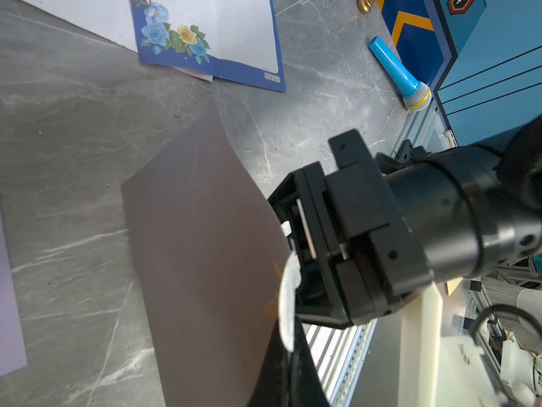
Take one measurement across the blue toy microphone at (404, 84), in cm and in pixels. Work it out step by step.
Actual span ≈ 16.8 cm
Endpoints: (368, 48), (427, 107)
Span in the image = √((427 − 368)² + (107 − 48)²) = 83 px
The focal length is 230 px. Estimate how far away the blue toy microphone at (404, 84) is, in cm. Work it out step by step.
Depth = focal length × actual span / span in the image = 230 × 16.8 / 83 = 46.6 cm
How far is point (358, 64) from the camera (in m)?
0.41
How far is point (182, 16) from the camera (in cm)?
23.3
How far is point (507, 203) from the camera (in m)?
0.10
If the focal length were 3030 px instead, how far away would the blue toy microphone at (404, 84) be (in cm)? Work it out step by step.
Depth = focal length × actual span / span in the image = 3030 × 16.8 / 83 = 613.3 cm
